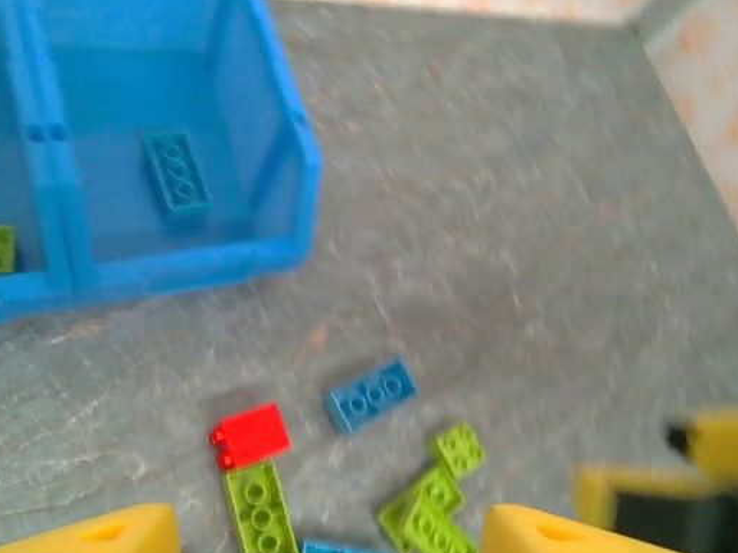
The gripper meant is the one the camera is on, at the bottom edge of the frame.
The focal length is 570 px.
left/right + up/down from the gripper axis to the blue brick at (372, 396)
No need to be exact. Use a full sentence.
To line the gripper up with the blue brick at (372, 396) in its own frame, it should move 31 mm right and 157 mm down.
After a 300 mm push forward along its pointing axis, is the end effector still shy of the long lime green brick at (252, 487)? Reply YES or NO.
NO.
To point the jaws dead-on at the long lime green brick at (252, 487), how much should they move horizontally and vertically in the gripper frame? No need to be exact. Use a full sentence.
In the gripper's frame, pointing the fingers straight at the long lime green brick at (252, 487) calls for a shift of 48 mm left and 182 mm down.
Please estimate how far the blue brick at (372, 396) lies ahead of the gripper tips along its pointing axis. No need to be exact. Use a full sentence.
Ignoring sideways offset, the blue brick at (372, 396) is ahead of the fingertips along the approach axis by 277 mm.
